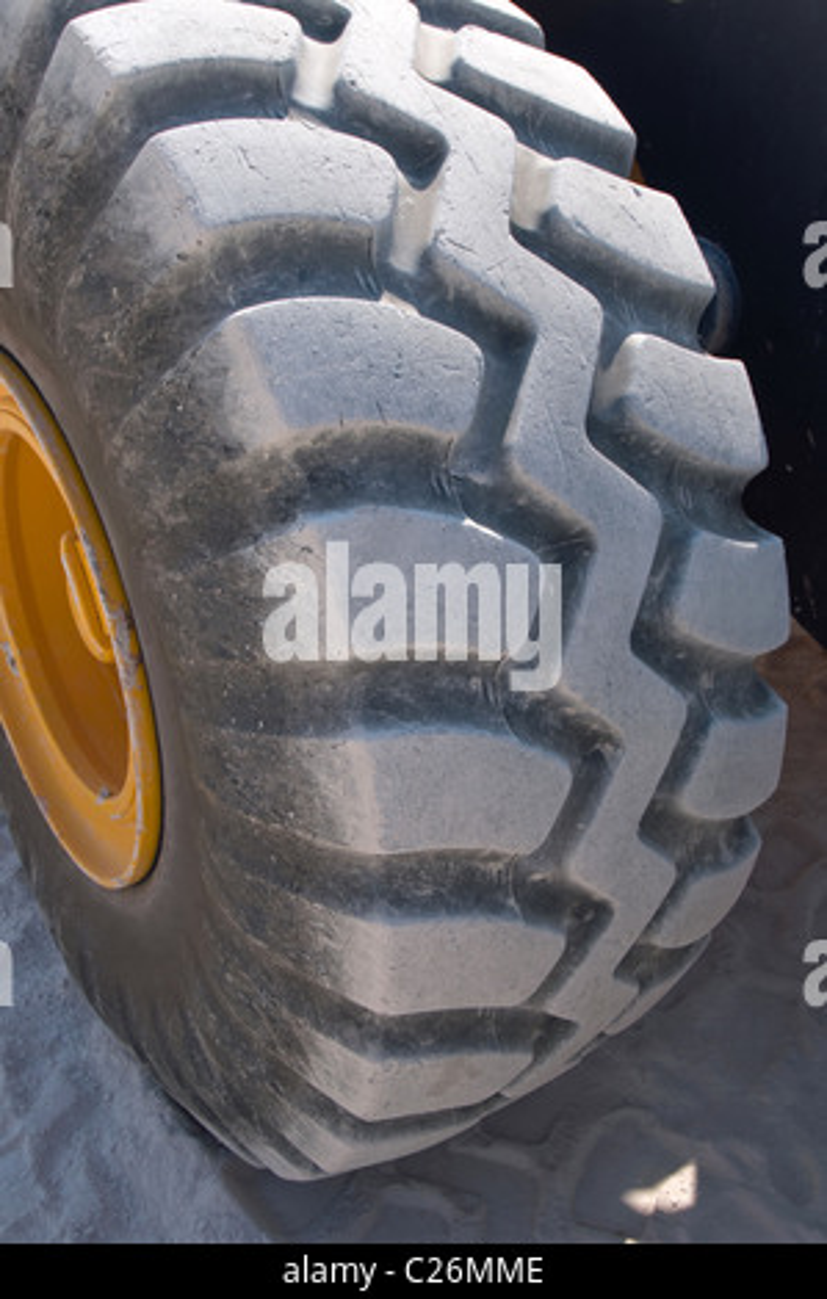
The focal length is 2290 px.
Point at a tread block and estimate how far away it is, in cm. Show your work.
Location: (543, 100)
Edge pixels: (457, 48), (632, 156)
Size in the image = sqrt((632 - 457)^2 + (156 - 48)^2) = 206 px
Real size ≈ 20.0 cm
Distance = focal length * real size / size in the image = 2290 * 20.0 / 206 = 222.3 cm
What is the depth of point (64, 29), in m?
2.152
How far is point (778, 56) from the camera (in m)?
2.312
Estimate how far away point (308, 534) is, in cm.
202.6
